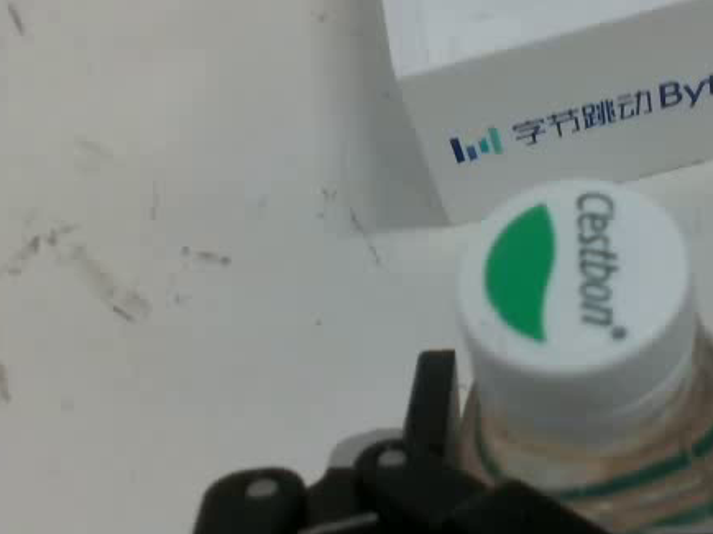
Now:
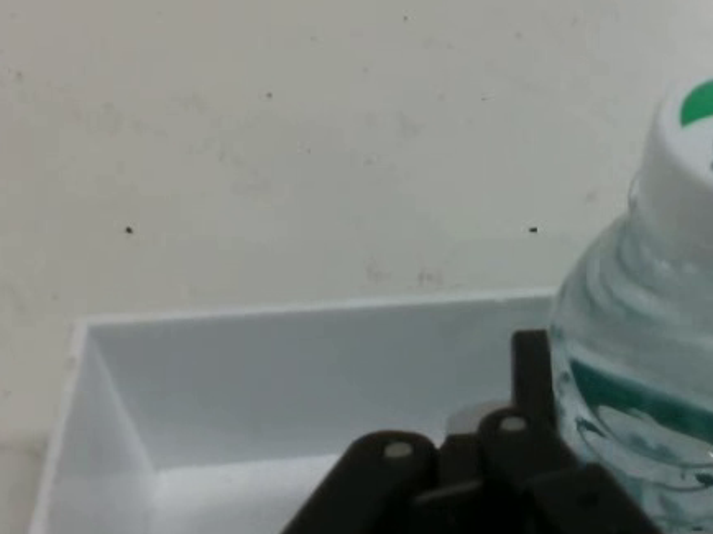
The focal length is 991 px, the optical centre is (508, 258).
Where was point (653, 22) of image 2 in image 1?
out of view
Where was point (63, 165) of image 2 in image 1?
out of view
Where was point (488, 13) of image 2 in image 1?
out of view
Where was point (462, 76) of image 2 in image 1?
out of view
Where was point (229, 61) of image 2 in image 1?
out of view
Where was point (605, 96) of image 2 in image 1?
out of view
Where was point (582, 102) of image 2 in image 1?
out of view
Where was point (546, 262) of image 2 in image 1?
out of view
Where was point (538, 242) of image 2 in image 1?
out of view
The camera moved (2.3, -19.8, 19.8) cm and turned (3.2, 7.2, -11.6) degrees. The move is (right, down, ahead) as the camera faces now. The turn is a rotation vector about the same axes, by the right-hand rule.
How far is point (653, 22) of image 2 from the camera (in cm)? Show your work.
In image 1: out of view, so can't triangulate
Estimated depth ≈ 44.9 cm
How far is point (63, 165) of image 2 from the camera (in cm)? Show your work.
In image 1: out of view, so can't triangulate
Estimated depth ≈ 36.9 cm
